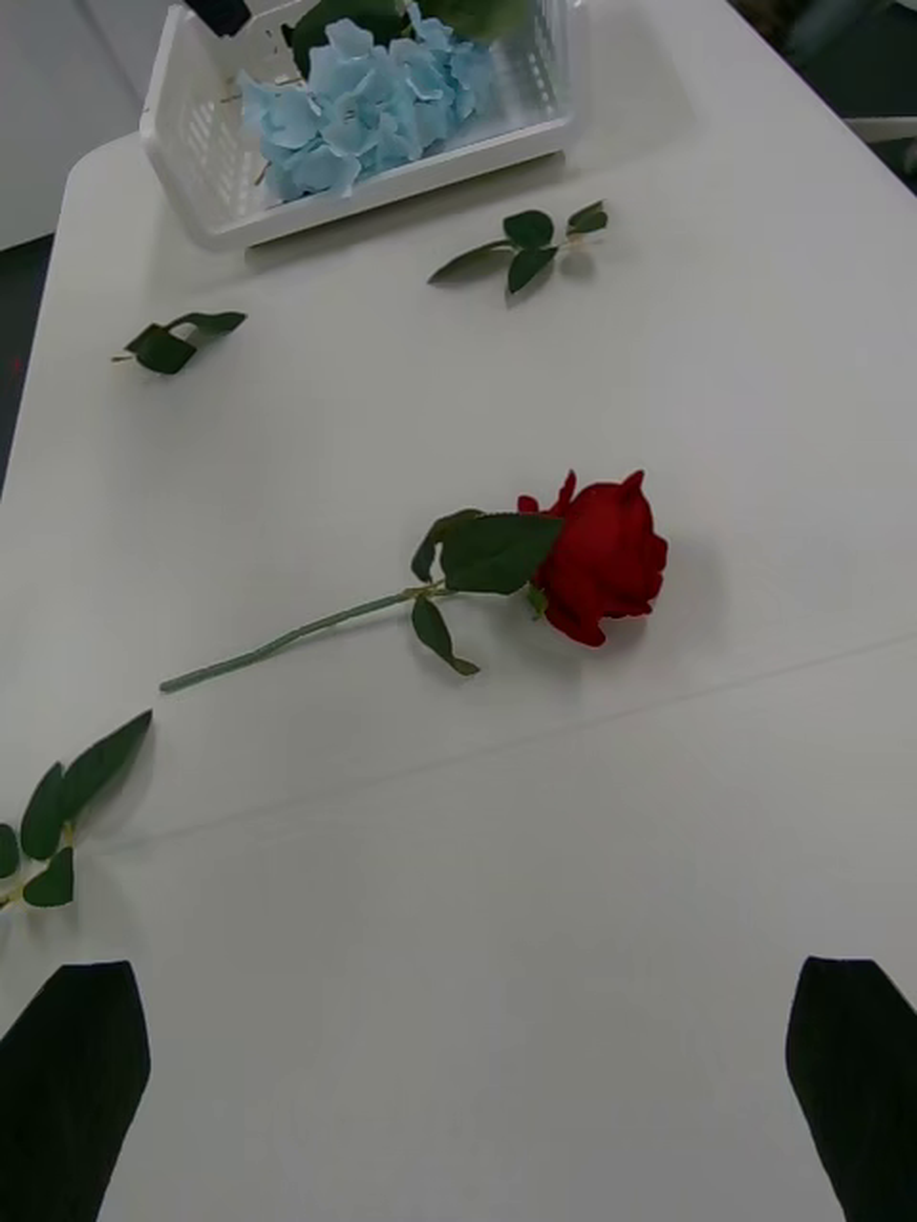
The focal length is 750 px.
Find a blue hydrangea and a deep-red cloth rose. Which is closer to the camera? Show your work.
Blue hydrangea: at (354, 107), depth ≈ 59.7 cm
Deep-red cloth rose: at (606, 548), depth ≈ 36.9 cm
Depths: 36.9 < 59.7
Closer to the camera: deep-red cloth rose
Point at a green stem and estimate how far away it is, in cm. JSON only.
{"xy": [402, 596], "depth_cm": 45.0}
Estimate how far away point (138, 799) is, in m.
0.43
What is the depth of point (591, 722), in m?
0.39
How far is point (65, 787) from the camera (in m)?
0.44
